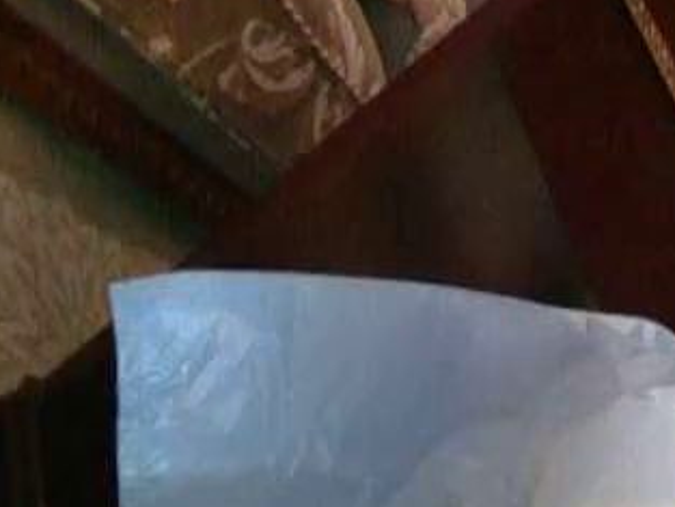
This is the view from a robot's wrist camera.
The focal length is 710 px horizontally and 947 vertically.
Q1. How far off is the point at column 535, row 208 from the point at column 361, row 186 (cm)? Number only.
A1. 18.2

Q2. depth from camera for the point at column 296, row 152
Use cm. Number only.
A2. 115.5

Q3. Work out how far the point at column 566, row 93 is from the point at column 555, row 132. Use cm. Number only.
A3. 3.0

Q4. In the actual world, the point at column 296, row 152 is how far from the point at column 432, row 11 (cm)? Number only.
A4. 36.6

